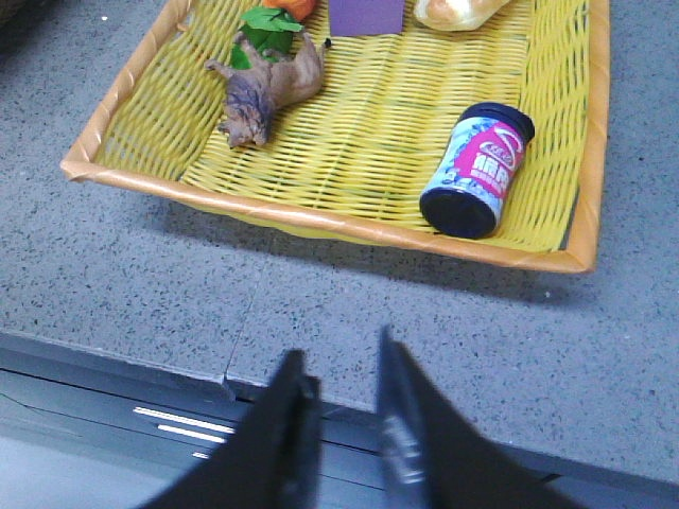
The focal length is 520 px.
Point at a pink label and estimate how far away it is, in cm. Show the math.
Position in the image: (491, 156)
Opposite edges: (469, 142), (516, 169)
Span in the image = √((516 − 469)² + (169 − 142)²) = 54 px
Actual span ≈ 3.4 cm
Distance = focal length × actual span ÷ span in the image = 520 × 3.4 ÷ 54 = 32.7 cm
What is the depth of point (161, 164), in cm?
34.4
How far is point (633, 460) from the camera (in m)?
0.268
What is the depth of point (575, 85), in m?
0.337
